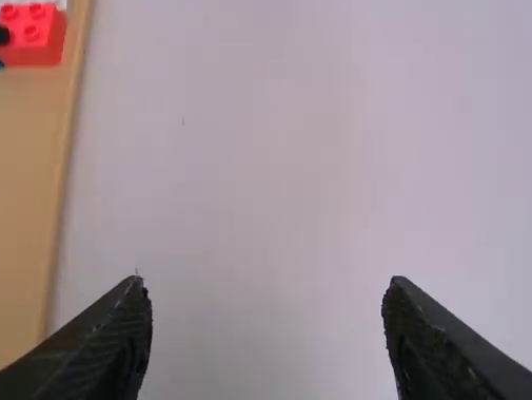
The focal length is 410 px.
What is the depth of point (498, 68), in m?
0.256
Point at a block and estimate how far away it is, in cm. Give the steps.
Location: (36, 24)
Edge pixels: (28, 4), (29, 66)
Span in the image = sqrt((29 - 28)^2 + (66 - 4)^2) = 62 px
True span ≈ 3.5 cm
Depth = focal length * true span / span in the image = 410 * 3.5 / 62 = 23.1 cm
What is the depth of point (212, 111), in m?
0.241
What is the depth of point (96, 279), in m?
0.204
